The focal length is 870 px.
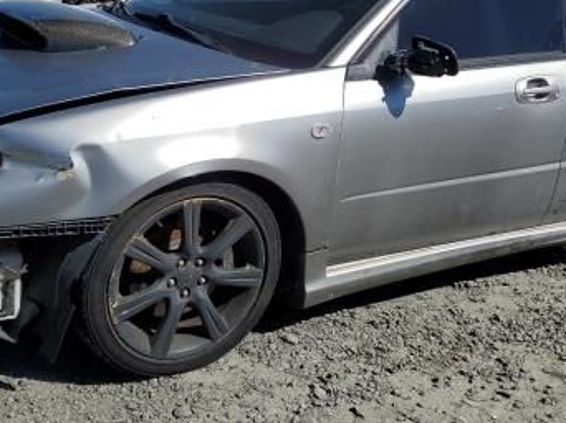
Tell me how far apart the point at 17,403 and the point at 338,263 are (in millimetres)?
1250

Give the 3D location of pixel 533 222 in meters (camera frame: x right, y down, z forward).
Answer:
(1.13, 0.05, 3.92)

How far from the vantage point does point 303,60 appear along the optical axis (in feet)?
10.4

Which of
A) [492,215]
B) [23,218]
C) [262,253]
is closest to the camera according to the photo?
[23,218]

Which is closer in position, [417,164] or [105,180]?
[105,180]

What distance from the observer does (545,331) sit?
374 cm

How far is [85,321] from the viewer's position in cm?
282

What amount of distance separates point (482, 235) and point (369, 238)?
0.66 m

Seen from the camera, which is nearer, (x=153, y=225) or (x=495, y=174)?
(x=153, y=225)

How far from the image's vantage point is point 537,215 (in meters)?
3.90

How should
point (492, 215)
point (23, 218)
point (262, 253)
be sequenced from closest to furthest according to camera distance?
1. point (23, 218)
2. point (262, 253)
3. point (492, 215)

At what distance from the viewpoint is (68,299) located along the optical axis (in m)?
2.77

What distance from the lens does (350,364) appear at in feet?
10.8

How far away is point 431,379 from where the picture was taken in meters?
3.26

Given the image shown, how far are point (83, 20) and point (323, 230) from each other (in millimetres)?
1193

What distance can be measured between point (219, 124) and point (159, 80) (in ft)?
0.83

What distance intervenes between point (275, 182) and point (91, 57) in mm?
796

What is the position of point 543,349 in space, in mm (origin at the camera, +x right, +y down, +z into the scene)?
(1069, 565, 3584)

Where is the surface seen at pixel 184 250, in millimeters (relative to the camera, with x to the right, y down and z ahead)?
(-334, 131, 2968)

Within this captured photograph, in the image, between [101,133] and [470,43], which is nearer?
[101,133]

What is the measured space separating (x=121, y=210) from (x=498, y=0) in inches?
74.2

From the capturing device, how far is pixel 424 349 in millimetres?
3465

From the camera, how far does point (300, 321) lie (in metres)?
3.61
